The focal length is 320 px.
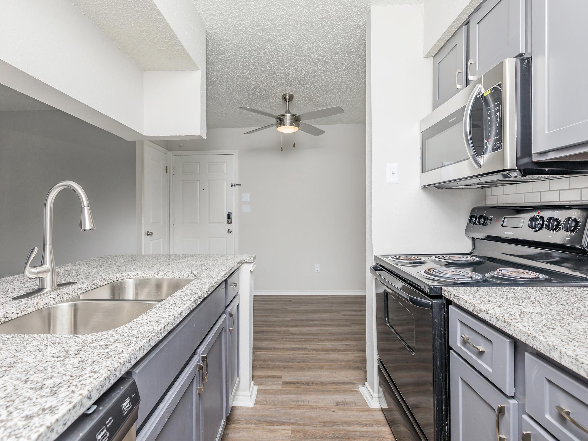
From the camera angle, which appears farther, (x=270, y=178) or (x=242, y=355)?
(x=270, y=178)

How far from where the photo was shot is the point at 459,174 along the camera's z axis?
1.45 m

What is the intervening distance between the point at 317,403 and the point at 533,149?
5.62ft

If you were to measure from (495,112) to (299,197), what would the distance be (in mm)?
3364

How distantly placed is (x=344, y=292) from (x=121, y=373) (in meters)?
4.05

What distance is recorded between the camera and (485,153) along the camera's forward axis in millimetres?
1260

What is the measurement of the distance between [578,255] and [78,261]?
8.03ft

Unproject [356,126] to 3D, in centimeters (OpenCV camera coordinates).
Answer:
(87, -130, 441)

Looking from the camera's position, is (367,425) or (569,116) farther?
(367,425)

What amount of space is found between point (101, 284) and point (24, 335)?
0.66m

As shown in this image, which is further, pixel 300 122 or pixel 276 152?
pixel 276 152

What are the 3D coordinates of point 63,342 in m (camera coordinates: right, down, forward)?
(-0.51, 0.27, 0.71)

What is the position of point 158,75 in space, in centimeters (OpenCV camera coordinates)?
(-87, -94, 207)

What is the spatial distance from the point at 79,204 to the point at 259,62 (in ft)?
8.17

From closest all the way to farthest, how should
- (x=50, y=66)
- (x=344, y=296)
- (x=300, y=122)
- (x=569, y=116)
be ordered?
(x=569, y=116), (x=50, y=66), (x=300, y=122), (x=344, y=296)

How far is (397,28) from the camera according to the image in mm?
1893

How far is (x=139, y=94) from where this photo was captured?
79.8 inches

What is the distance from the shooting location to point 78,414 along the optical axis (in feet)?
1.60

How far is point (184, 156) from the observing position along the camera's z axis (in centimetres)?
454

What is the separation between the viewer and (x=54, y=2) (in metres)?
1.31

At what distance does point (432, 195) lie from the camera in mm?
1882

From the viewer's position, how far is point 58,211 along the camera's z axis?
337 cm

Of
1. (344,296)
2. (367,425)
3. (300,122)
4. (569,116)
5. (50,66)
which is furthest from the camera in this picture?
(344,296)
